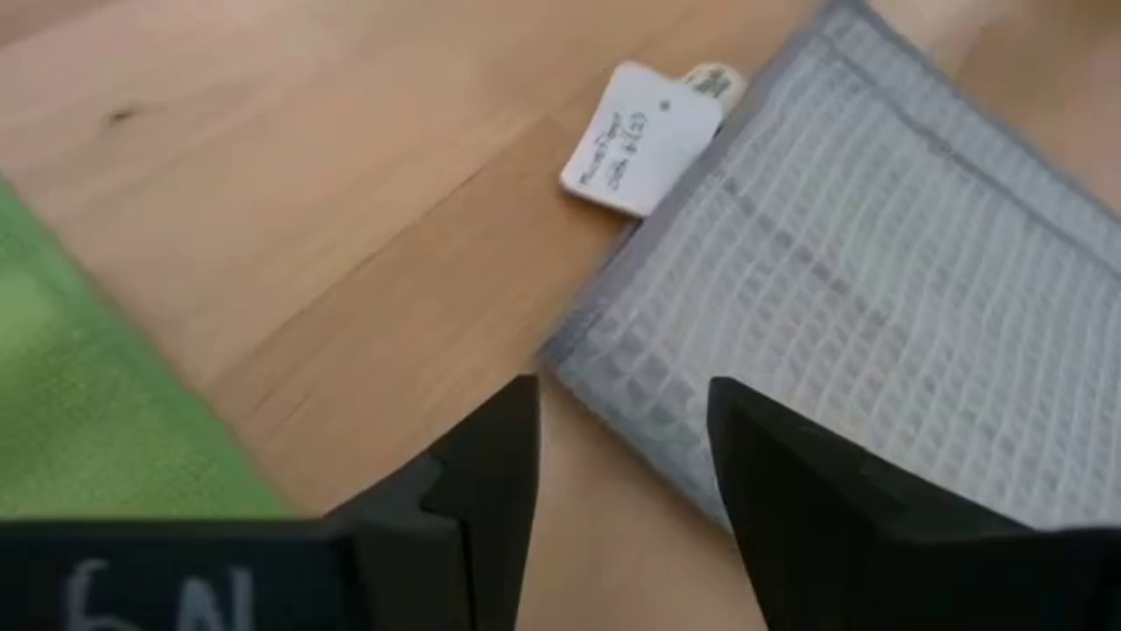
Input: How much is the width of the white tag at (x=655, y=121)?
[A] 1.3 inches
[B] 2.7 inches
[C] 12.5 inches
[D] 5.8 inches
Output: A
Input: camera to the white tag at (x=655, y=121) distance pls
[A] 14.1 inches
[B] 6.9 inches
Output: B
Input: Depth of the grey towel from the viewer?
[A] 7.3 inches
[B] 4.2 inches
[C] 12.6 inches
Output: A
